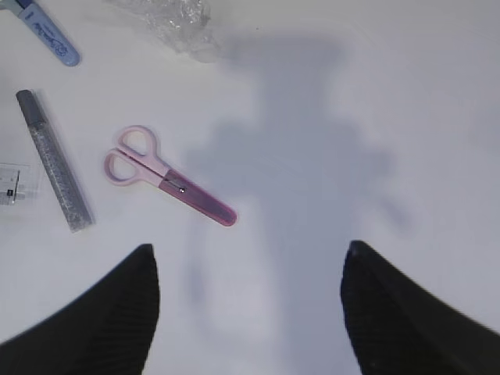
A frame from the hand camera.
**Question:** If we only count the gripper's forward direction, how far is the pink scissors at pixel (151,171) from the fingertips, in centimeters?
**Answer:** about 19 cm

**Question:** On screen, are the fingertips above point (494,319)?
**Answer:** yes

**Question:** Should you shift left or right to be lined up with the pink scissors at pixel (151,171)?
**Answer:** left

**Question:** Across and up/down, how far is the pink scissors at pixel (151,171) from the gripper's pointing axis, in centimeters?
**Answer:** 8 cm to the left / 6 cm down

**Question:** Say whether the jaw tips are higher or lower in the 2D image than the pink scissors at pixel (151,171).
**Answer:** lower

